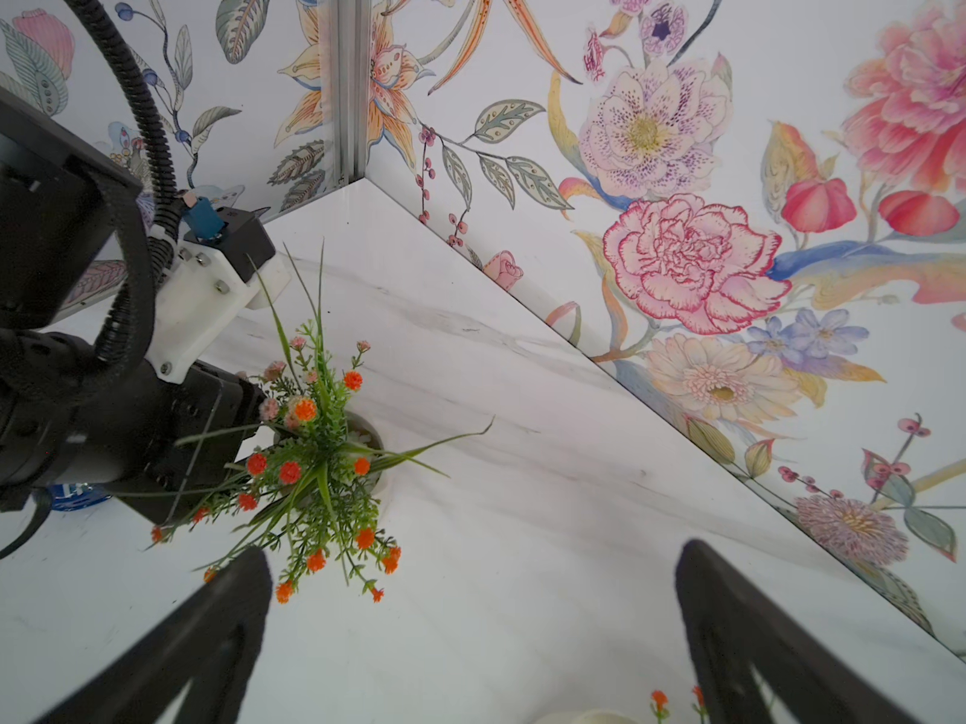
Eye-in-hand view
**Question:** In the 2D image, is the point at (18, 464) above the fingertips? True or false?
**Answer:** true

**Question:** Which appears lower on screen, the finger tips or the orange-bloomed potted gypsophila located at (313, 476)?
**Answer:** the finger tips

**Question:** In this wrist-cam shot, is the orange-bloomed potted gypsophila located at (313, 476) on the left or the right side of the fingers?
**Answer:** left

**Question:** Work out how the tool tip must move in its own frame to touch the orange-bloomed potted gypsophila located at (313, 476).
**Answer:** 8.2 cm left, then 6.3 cm down, then 9.8 cm forward

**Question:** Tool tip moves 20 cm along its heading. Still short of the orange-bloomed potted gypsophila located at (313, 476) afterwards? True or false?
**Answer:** false

